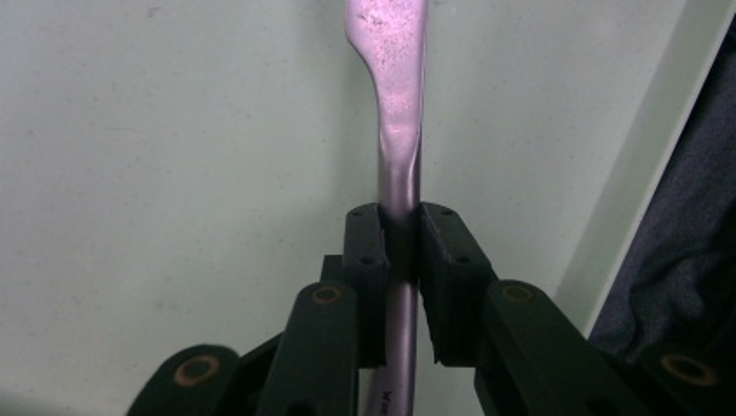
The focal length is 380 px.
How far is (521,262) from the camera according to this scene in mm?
134

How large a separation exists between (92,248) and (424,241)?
0.095 metres

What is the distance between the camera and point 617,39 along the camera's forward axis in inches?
5.30

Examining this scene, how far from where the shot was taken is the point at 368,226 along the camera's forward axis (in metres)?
0.087

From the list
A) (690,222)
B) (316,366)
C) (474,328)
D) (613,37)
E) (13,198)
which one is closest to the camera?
(316,366)

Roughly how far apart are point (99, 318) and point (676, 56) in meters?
0.210

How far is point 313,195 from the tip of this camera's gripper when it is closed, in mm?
30

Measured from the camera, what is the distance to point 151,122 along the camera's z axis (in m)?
0.110

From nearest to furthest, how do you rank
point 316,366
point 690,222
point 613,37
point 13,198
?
1. point 316,366
2. point 13,198
3. point 613,37
4. point 690,222

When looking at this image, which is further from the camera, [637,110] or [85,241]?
[637,110]

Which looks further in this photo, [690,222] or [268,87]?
[690,222]

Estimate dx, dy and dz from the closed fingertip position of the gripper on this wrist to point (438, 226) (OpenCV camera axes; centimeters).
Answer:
(0.7, -0.3, -2.7)

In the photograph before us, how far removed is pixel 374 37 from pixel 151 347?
10.9cm

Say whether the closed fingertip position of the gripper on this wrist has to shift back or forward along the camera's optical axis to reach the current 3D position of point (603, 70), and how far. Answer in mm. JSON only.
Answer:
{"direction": "forward", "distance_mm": 21}

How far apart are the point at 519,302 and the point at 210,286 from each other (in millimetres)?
90

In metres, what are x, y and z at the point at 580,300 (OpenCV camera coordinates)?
(0.076, 0.033, 0.134)

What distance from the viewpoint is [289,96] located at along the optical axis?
0.116 metres

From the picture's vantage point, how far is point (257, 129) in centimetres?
11.5

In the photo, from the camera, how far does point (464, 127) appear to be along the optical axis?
0.416 ft

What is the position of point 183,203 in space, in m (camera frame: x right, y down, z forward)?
(-0.055, -0.001, 0.113)

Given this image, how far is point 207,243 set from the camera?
114mm

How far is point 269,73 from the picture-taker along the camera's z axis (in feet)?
0.376

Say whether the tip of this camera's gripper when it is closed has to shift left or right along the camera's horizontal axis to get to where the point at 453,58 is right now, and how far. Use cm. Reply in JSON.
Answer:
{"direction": "right", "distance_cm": 1.9}

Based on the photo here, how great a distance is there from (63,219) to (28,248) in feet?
0.040

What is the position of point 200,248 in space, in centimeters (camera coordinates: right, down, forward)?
(-5.1, 1.2, 11.4)

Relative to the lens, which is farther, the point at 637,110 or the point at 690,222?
the point at 690,222
